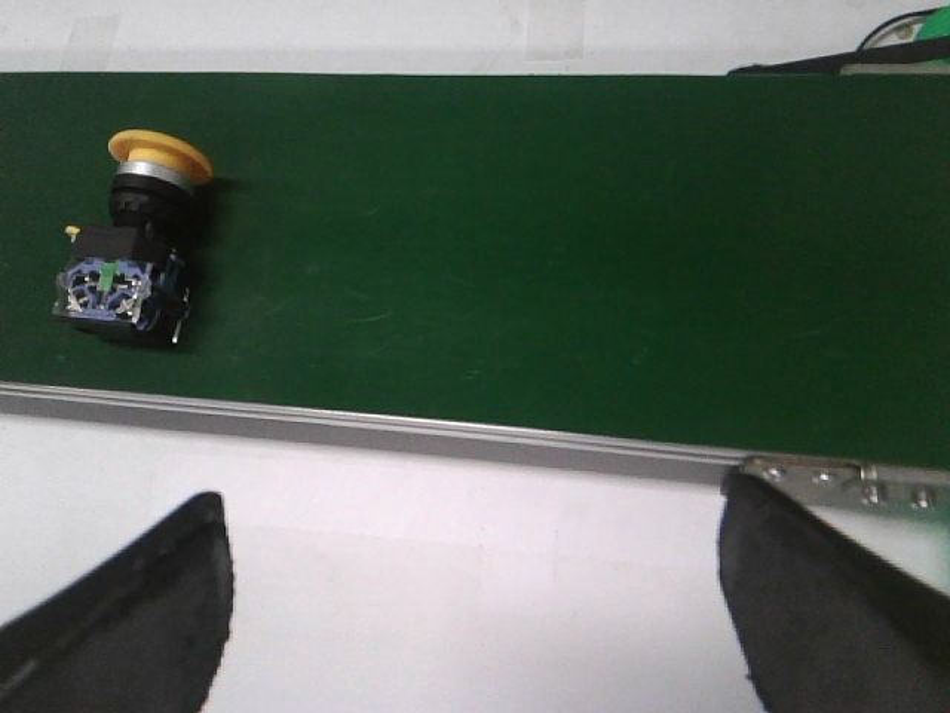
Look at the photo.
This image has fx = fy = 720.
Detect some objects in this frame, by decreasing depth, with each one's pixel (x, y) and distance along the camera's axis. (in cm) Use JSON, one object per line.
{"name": "green board", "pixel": [753, 263], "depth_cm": 26.1}
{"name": "metal hinge", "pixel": [849, 484], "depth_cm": 24.1}

